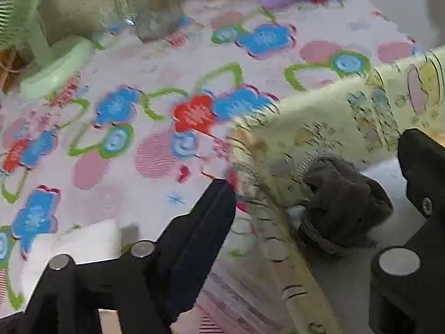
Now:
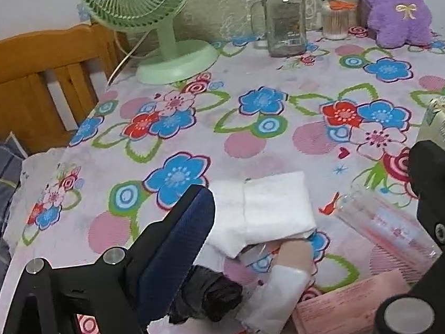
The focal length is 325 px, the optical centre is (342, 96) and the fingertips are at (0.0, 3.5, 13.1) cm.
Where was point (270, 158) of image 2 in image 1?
[108, 187]
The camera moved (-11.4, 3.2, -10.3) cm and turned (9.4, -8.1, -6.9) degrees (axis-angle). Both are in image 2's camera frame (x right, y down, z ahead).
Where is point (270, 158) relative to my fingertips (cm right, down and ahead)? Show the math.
Match in image 1: (108, 187)
Lens distortion: too large to triangulate
Estimated depth ≈ 35.8 cm
Right of the camera ≈ -8.1 cm
Down from the camera ≈ 7.0 cm
From the fingertips = (right, down, depth) − fingertips = (-8.1, 7.0, 35.8) − (0.0, 3.5, 13.1) = (-8.1, 3.5, 22.7) cm
Between the fingers? no
